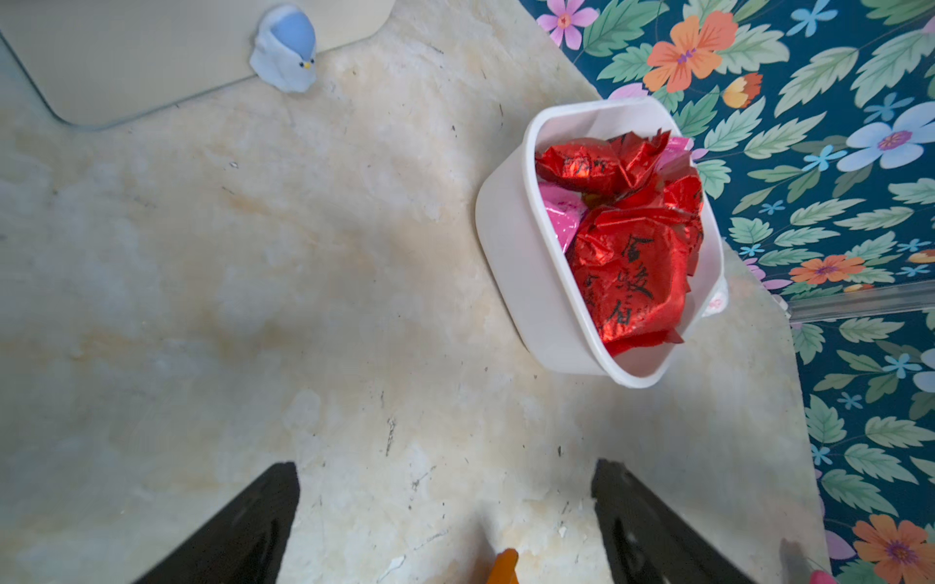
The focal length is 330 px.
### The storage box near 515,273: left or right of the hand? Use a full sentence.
Aligning the TCP with the storage box near 515,273 requires a shift to the right.

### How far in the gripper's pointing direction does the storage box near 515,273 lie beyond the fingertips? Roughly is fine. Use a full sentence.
Moving straight along its axis, the tool tip reaches the level of the storage box near 515,273 after 12 cm.

